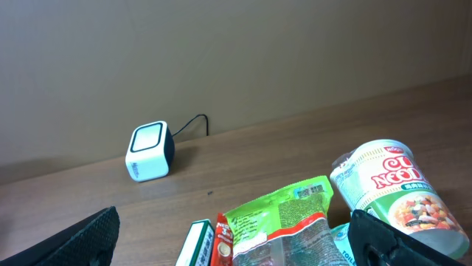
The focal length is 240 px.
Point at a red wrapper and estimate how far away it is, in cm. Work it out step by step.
Pixel: (222, 255)
Endpoints: (215, 239), (232, 240)
Size in pixels = sqrt((232 - 215)^2 + (240 - 239)^2) = 17 px
Physical size: about 2.2 cm
Distance = focal length * physical size / size in pixels = 240 * 2.2 / 17 = 31.1 cm
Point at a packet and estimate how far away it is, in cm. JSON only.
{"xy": [279, 227], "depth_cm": 26.4}
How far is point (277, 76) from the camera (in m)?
0.58
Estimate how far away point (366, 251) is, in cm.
8.3
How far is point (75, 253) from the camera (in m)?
0.07
